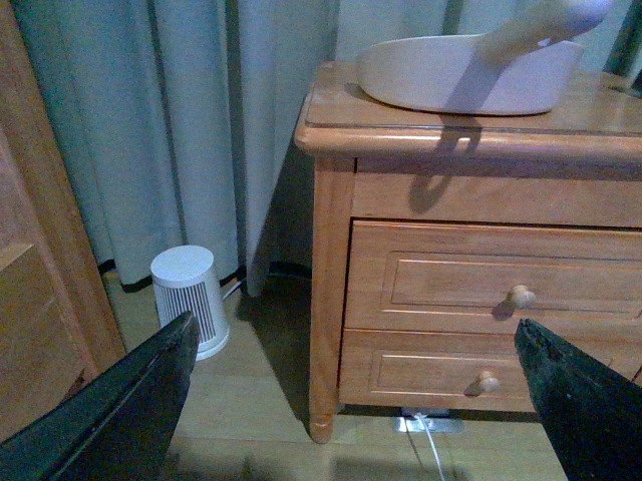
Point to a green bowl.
I don't see the green bowl anywhere in the frame.
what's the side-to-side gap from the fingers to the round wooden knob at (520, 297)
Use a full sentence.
For the fingers to line up with the round wooden knob at (520, 297), the hand should shift 0.207 metres to the right.
